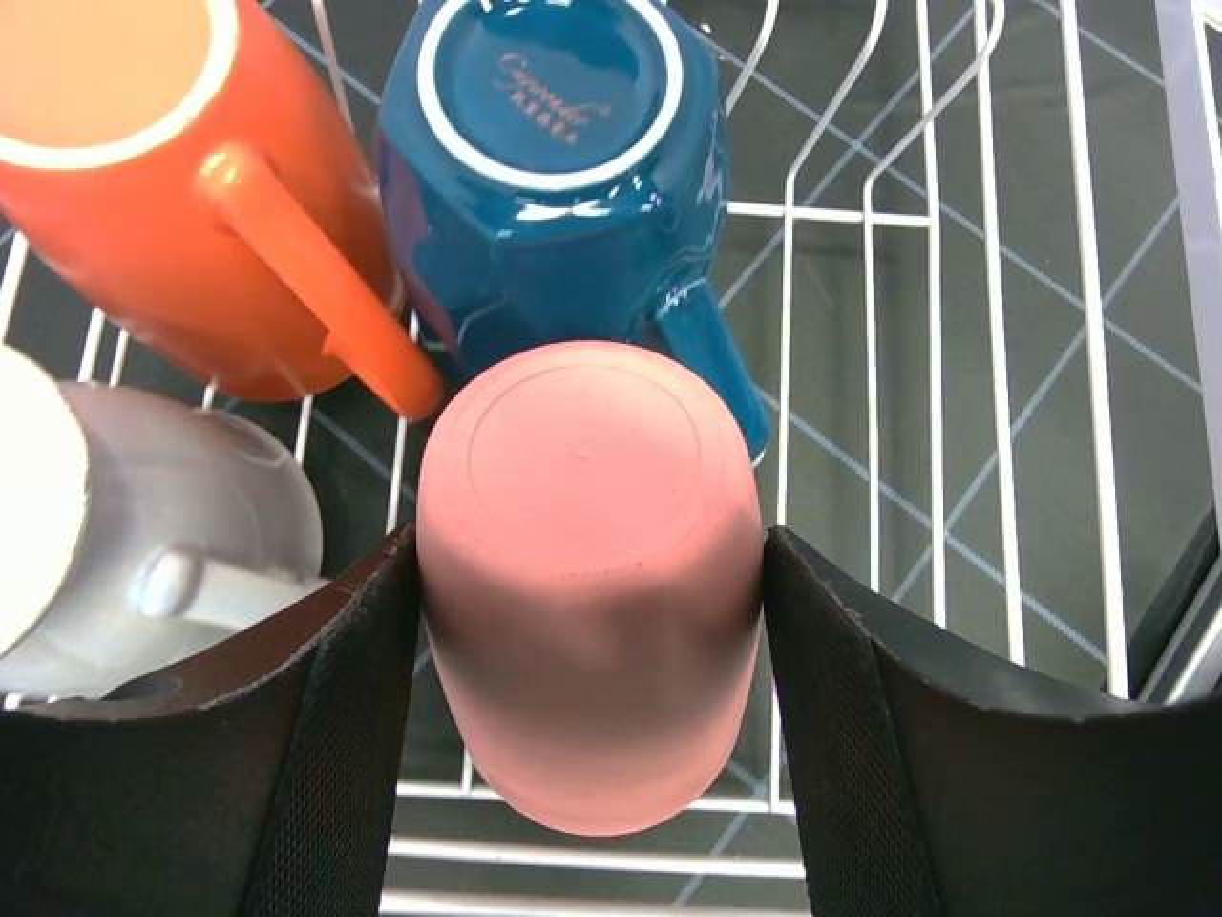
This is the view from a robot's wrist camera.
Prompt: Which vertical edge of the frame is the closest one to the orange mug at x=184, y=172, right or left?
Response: left

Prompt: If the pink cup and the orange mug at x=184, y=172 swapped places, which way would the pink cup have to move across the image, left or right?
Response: left

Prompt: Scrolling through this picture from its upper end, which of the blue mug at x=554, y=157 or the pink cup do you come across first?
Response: the blue mug

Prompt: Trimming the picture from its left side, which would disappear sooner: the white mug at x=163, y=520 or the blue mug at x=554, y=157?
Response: the white mug

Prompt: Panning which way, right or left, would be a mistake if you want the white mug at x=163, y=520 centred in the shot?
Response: right

